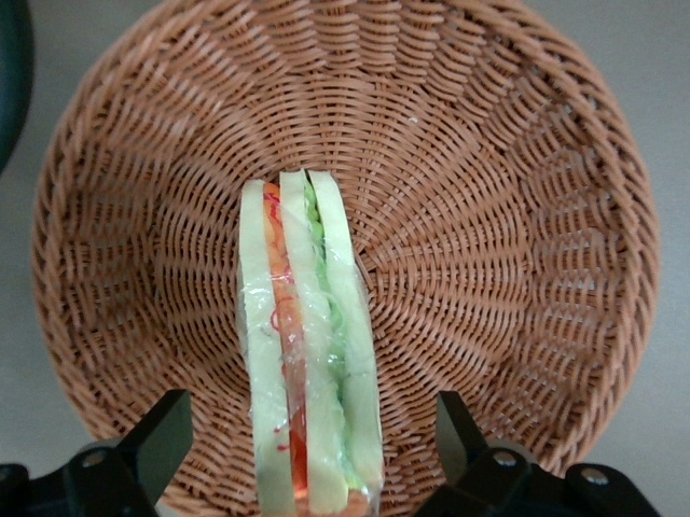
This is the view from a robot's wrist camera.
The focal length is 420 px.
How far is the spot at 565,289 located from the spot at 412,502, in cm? About 14.1 centimeters, straight-line.
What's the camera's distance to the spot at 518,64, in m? I'd estimate 0.185 meters.
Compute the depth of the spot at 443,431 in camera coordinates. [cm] Estimated at 13.5 centimeters.
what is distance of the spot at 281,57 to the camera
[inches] 8.3 inches from the camera.
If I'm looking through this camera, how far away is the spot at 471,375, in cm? 24.1 centimeters from the camera.
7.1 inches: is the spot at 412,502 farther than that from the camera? yep
